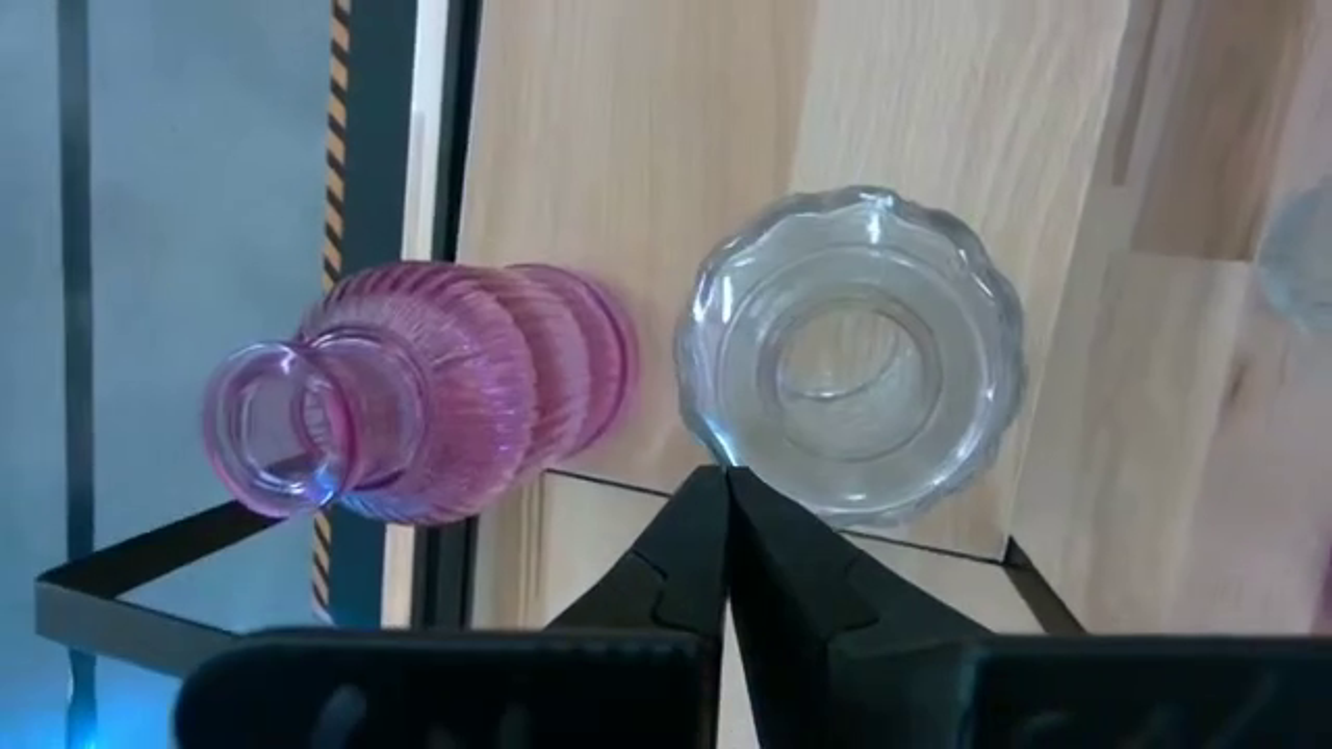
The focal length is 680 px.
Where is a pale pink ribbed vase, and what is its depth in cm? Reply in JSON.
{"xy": [427, 392], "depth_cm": 13.1}
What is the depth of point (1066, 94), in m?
0.193
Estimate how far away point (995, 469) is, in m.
0.210
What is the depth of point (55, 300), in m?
1.374
